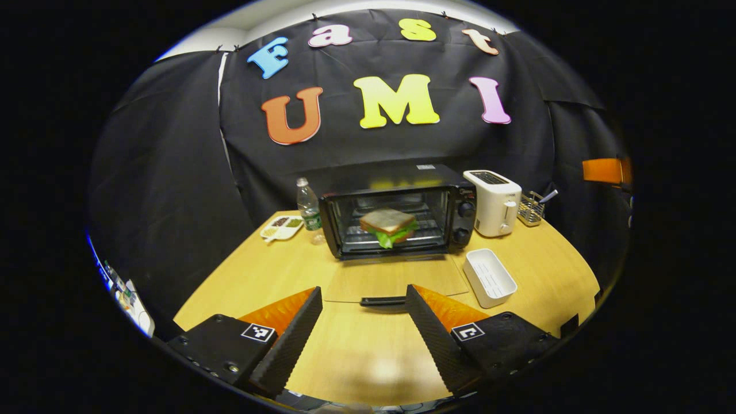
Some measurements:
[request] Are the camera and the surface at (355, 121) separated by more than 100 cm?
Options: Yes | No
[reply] No
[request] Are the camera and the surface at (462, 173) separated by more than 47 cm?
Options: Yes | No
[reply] Yes
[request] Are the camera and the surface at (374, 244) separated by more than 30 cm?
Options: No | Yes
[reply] Yes
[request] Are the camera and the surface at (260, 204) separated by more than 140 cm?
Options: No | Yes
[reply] No
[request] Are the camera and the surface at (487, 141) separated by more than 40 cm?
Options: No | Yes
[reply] Yes
